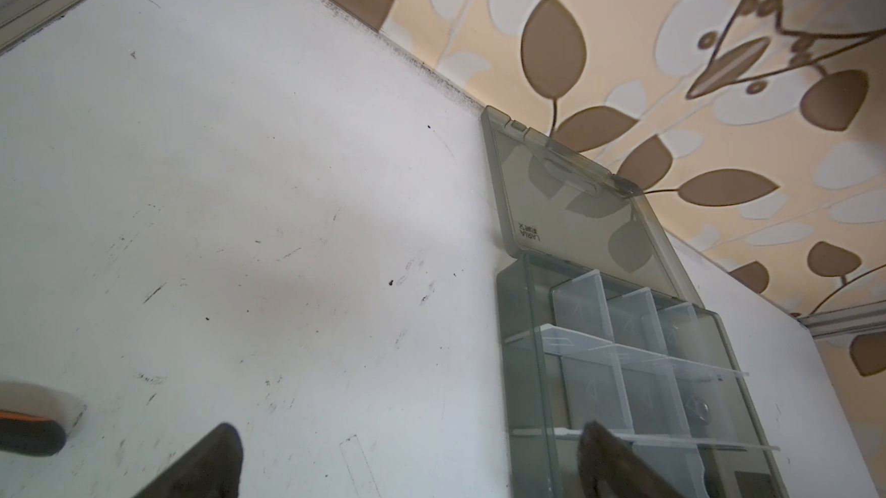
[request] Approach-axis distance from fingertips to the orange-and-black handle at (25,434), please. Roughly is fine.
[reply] roughly 0.03 m
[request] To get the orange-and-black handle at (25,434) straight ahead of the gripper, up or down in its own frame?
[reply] down
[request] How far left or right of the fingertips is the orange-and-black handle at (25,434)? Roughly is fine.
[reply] left: 0.17 m
